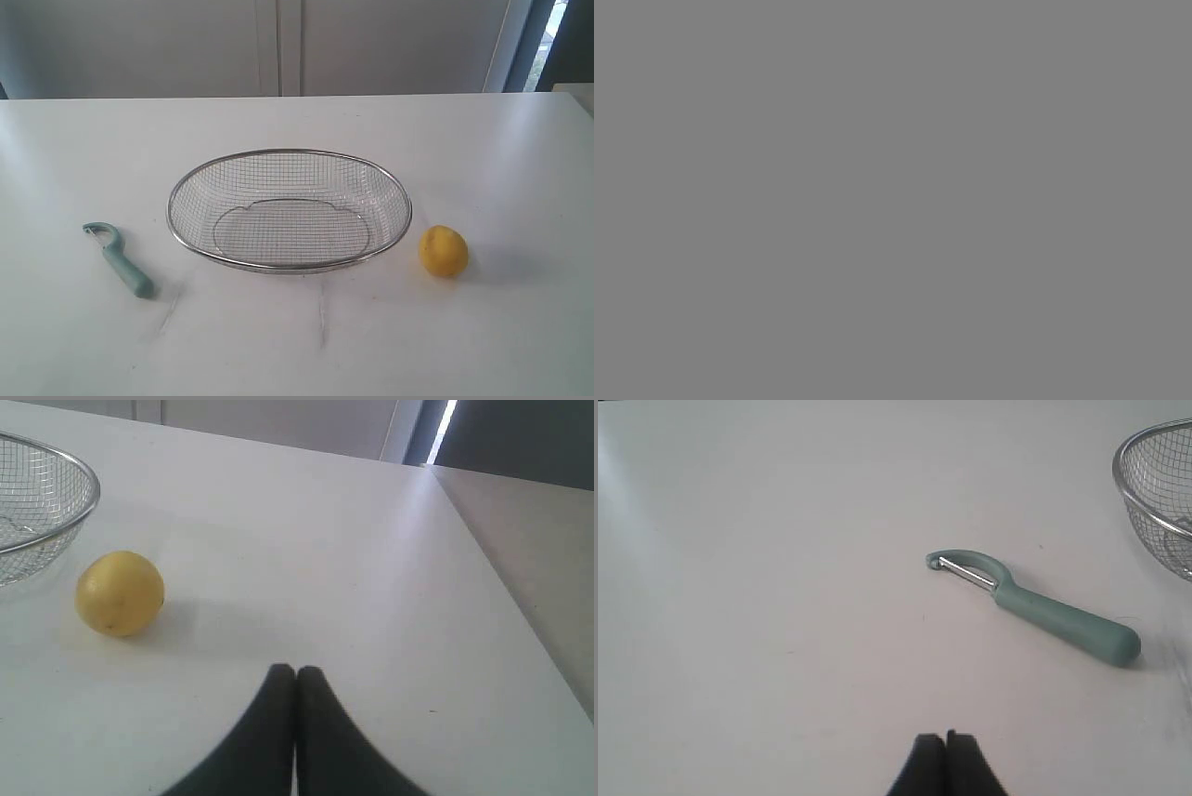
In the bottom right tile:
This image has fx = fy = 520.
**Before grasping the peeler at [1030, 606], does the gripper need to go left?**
No

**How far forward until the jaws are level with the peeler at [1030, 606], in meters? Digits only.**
0.218

